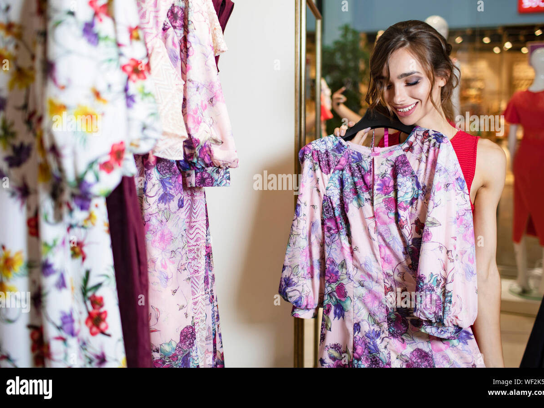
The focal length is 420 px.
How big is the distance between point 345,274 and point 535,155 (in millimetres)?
2261

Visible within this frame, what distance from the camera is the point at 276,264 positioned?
166 centimetres

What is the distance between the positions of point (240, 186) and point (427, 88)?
2.50 ft

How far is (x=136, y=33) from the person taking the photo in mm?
718

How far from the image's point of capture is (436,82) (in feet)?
4.17

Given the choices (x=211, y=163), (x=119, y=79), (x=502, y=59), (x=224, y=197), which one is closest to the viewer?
(x=119, y=79)

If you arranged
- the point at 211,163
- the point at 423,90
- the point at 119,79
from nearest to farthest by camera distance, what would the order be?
1. the point at 119,79
2. the point at 211,163
3. the point at 423,90

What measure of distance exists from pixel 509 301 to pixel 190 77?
9.28 feet

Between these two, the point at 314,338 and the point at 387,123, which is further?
the point at 314,338

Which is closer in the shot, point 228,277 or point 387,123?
point 387,123

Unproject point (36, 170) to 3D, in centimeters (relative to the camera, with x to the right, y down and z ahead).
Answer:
(-40, -6, 72)

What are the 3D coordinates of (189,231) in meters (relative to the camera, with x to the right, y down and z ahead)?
(-0.23, 0.08, 1.18)

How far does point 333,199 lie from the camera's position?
1217 mm

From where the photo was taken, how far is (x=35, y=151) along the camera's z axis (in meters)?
0.72

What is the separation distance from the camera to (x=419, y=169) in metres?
1.12

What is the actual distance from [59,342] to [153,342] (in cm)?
35

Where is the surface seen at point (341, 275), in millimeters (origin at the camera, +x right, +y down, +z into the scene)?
(200, 206, 1205)

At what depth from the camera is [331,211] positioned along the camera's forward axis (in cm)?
122

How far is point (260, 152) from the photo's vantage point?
1623 mm

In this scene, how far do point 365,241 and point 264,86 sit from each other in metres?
0.74

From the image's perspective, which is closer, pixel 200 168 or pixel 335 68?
pixel 200 168

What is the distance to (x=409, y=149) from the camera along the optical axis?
1.17 m

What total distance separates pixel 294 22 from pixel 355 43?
22.1 inches
